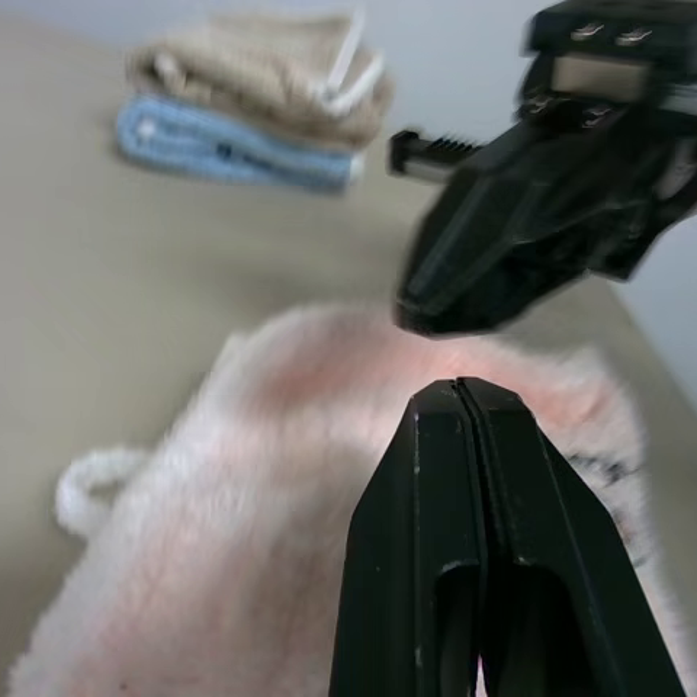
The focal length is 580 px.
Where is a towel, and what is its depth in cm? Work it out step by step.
Location: (166, 134)
Edges: (118, 120), (345, 186)
Span in pixels = sqrt((345 - 118)**2 + (186 - 120)**2) = 236 px
Real span ~ 14.0 cm
Distance = focal length * real span / span in pixels = 580 * 14.0 / 236 = 34.4 cm
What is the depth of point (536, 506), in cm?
6.4
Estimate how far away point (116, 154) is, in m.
0.341
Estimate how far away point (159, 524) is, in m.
0.135
